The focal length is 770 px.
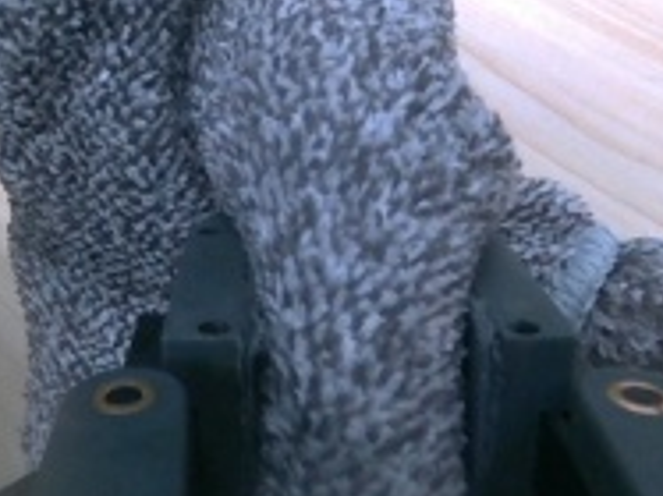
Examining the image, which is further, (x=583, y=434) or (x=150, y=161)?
(x=150, y=161)

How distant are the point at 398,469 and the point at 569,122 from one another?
0.181 metres

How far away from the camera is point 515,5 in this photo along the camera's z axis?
0.850ft

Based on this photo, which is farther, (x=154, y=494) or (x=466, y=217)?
(x=466, y=217)

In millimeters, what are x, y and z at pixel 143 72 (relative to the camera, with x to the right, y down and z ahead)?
(-24, -22, 94)

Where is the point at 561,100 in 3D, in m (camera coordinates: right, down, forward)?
(0.070, -0.045, 0.241)

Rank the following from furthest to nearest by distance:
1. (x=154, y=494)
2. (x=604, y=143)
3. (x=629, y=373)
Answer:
(x=604, y=143), (x=629, y=373), (x=154, y=494)

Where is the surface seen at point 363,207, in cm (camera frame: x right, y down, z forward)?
(0.3, -0.4, 8.1)

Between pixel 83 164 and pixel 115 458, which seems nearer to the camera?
pixel 115 458

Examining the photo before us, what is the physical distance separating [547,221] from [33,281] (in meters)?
0.088

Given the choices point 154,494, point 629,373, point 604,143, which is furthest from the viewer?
point 604,143

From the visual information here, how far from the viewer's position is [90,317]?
10.2cm

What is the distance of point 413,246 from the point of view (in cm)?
8.1

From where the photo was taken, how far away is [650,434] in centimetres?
6.8

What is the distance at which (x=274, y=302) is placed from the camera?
8.3 cm

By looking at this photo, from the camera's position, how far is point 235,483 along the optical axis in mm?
75

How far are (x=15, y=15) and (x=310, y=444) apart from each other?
6.0 cm

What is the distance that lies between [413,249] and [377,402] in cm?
1.6

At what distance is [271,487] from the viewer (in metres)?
0.082

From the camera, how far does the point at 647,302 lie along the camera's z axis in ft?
0.416

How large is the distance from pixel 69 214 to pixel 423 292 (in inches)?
1.93

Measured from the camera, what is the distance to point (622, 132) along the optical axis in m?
0.233

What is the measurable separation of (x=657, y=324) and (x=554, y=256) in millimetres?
19
